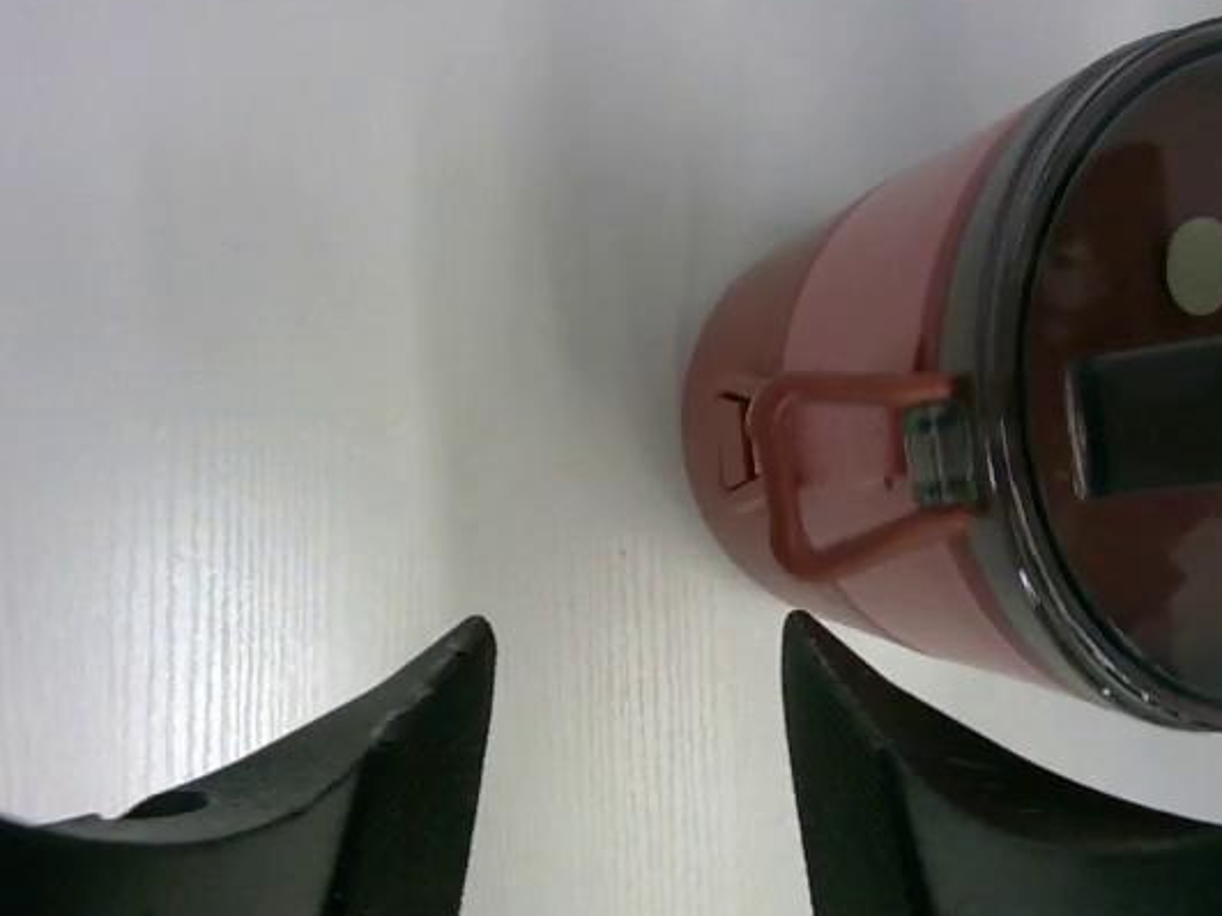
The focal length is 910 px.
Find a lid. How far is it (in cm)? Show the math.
Position in the image: (1195, 539)
Edges: (1190, 58), (1190, 698)
Size in pixels = 698 - 58 = 640 px
Physical size: about 12.6 cm
Distance = focal length * physical size / size in pixels = 910 * 12.6 / 640 = 17.9 cm
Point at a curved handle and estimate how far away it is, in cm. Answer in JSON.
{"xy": [788, 392], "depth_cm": 19.2}
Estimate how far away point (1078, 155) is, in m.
0.167
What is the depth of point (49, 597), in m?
0.277
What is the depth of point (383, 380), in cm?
30.1
